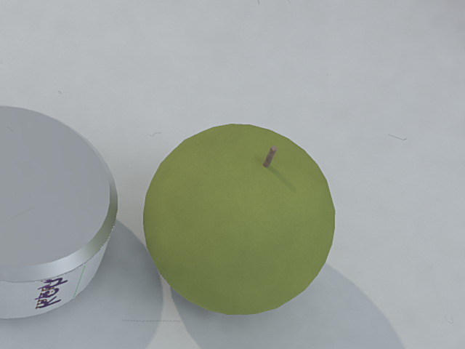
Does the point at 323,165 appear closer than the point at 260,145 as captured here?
No

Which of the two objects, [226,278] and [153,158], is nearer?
[226,278]

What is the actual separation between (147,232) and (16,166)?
0.057 m

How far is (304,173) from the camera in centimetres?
48.2

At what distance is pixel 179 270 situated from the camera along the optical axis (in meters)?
0.478

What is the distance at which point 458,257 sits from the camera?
1.878 ft

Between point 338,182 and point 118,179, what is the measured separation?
0.105 m

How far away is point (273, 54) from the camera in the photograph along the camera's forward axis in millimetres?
620

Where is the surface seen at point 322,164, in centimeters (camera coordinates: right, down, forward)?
(4.2, -0.5, 58.4)

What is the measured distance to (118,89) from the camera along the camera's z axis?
0.575 m

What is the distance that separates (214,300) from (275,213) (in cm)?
4.3

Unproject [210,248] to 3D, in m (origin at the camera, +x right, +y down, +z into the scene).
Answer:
(-0.008, 0.028, 0.467)

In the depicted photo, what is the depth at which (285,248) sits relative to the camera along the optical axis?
1.541 feet

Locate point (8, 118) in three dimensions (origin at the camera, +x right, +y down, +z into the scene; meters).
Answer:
(-0.090, -0.023, 0.501)

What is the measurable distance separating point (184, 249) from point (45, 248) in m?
0.052

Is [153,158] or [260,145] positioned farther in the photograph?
[153,158]

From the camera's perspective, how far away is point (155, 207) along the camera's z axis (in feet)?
1.585

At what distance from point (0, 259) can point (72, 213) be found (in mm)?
36

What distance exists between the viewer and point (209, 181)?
470mm

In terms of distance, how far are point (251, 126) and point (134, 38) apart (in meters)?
0.126

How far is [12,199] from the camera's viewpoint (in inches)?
18.76
